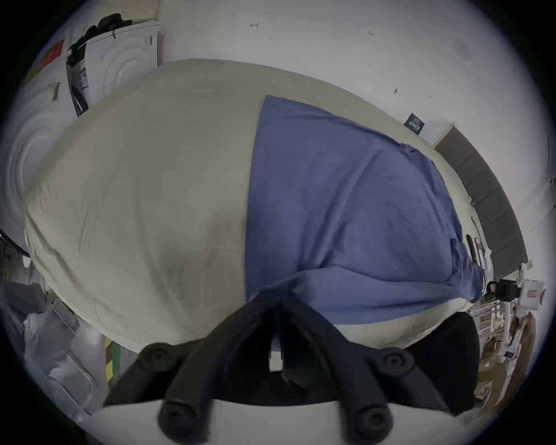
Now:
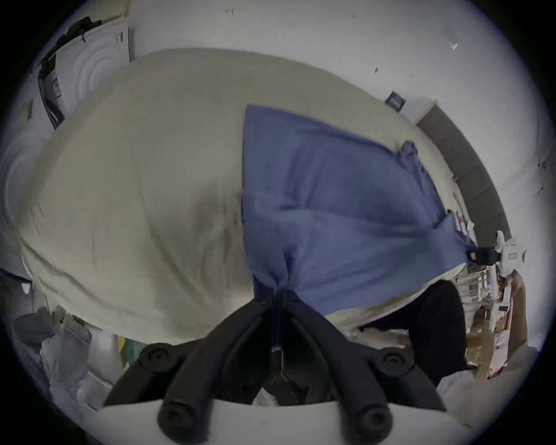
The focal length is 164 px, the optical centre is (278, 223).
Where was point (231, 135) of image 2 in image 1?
[241, 140]
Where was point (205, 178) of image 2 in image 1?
[206, 178]
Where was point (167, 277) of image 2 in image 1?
[146, 277]
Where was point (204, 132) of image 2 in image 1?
[213, 135]
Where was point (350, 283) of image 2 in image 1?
[360, 313]
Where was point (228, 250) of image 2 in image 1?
[216, 258]
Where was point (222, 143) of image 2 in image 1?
[230, 147]
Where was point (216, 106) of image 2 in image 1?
[230, 112]
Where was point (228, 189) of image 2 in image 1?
[229, 192]
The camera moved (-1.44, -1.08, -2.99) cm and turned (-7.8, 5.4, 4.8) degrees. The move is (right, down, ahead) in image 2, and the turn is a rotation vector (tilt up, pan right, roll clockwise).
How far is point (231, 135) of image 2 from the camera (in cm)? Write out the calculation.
In image 1: (241, 140)
Lens distortion: too large to triangulate
Depth ≈ 23.4 cm
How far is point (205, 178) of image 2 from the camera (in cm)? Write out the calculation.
In image 1: (206, 178)
Lens distortion: too large to triangulate
Depth ≈ 19.4 cm
